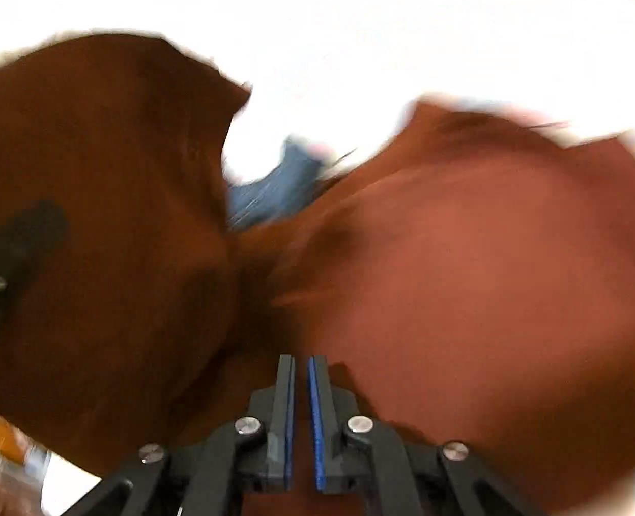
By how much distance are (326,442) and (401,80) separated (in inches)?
14.50

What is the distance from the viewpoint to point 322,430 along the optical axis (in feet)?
0.239

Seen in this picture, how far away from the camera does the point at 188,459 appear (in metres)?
0.061

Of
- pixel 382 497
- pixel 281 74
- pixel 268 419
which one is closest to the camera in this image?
pixel 382 497

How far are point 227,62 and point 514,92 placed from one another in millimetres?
1260

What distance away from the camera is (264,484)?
5.9 cm

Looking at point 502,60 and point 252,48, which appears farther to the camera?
point 252,48

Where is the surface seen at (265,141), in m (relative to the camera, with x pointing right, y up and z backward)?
(-0.081, 0.189, -0.477)

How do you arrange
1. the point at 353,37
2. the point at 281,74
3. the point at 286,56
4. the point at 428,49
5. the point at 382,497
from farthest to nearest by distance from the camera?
the point at 286,56 > the point at 281,74 > the point at 353,37 > the point at 428,49 > the point at 382,497

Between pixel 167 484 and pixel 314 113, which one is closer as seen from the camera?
pixel 167 484

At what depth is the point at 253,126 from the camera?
57.4cm

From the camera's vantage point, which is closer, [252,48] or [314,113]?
[314,113]

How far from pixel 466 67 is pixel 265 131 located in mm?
348

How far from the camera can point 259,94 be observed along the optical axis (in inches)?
27.87

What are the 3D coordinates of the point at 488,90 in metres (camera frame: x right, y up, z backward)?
(0.152, 0.150, -0.219)

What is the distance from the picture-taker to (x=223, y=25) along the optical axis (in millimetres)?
957

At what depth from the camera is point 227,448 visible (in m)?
0.061

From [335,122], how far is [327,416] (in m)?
0.347

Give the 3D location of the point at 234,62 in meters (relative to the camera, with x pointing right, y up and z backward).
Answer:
(-0.331, 0.832, -1.104)

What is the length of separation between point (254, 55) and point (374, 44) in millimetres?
879

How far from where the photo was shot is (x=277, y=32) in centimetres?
100.6

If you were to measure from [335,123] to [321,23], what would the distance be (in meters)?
0.768

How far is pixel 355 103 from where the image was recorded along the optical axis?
35.3 cm
